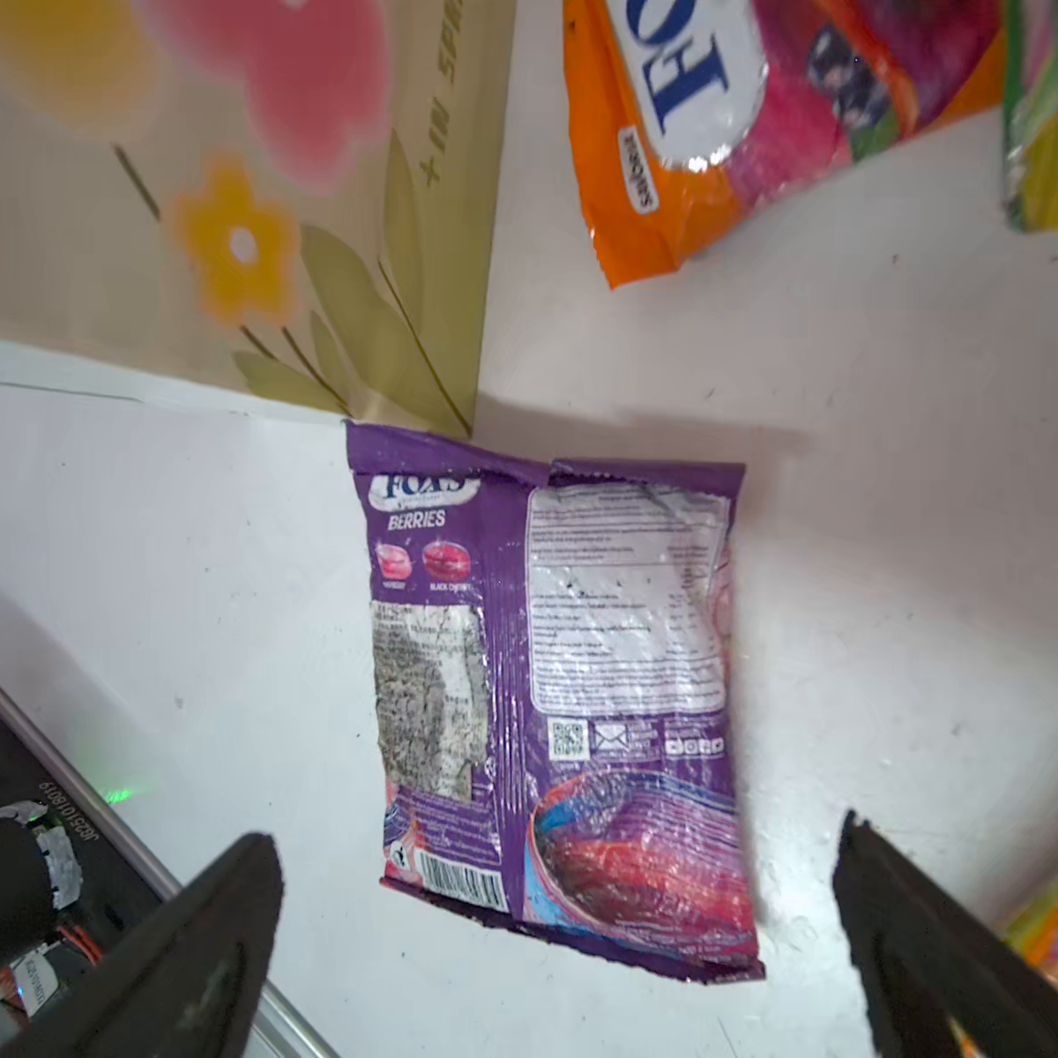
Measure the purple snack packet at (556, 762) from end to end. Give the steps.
Real size ≈ 13.9 cm
Opposite edges: (545, 465), (564, 943)
Size in pixels = sqrt((564 - 545)^2 + (943 - 465)^2) = 478 px
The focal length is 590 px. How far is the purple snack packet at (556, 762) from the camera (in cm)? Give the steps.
Distance = focal length * real size / size in pixels = 590 * 13.9 / 478 = 17.2 cm
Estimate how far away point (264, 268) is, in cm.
12.6
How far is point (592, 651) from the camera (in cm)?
16.6
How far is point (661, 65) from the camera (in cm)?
15.7
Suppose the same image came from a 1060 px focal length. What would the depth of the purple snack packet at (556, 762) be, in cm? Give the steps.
Distance = focal length * real size / size in pixels = 1060 * 13.9 / 478 = 30.8 cm
